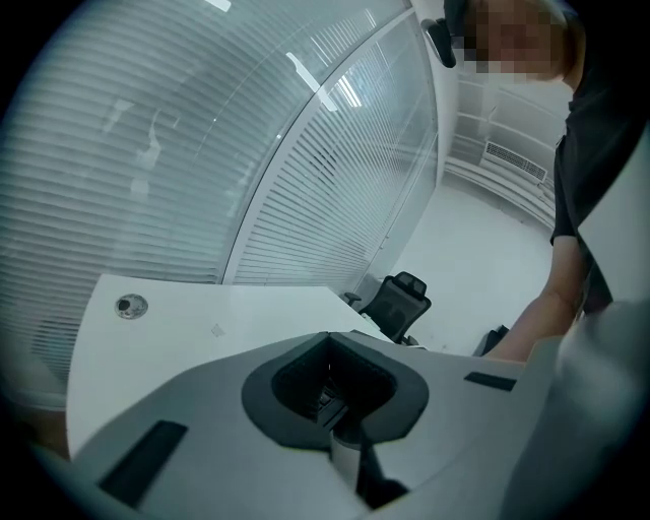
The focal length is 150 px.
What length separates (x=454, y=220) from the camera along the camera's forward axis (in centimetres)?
171.9

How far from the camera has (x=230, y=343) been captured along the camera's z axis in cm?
23.2

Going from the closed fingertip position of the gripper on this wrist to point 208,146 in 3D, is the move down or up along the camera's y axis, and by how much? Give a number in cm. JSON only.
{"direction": "up", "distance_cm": 27.4}

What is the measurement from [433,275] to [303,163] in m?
2.12

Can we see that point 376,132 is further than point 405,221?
No

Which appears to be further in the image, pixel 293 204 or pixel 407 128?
pixel 407 128

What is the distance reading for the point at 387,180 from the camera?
0.77 metres

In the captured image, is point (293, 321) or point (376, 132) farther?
point (376, 132)

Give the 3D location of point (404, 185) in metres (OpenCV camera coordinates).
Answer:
(0.563, -0.540, 0.976)

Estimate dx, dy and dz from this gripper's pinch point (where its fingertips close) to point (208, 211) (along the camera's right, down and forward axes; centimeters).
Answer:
(-26.7, -15.9, 17.1)

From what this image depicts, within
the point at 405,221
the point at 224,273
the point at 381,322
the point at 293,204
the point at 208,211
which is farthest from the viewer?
the point at 405,221

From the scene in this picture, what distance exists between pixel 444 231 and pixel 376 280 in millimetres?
1230

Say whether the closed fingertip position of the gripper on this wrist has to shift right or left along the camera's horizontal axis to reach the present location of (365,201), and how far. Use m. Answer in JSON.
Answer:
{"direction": "right", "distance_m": 0.181}

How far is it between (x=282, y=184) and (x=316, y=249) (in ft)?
1.00

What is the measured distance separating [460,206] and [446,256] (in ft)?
2.50

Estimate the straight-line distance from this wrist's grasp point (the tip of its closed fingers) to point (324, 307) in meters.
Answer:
0.46

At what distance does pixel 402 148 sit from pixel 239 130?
87.5 centimetres

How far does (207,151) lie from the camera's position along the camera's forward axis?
217 millimetres

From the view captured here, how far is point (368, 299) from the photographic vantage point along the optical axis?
5.822ft

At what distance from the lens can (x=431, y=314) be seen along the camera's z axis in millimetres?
1782

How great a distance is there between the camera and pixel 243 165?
0.28m

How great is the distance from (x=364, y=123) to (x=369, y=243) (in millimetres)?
694

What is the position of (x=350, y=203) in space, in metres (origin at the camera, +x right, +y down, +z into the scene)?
(0.107, -0.248, 0.649)

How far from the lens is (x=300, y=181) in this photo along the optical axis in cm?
41.8

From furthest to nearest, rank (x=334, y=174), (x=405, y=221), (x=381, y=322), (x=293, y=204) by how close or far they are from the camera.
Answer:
(x=405, y=221)
(x=381, y=322)
(x=334, y=174)
(x=293, y=204)

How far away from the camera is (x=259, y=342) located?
0.27 m

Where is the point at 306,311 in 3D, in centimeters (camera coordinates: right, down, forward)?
(-6.5, 16.5, 47.3)
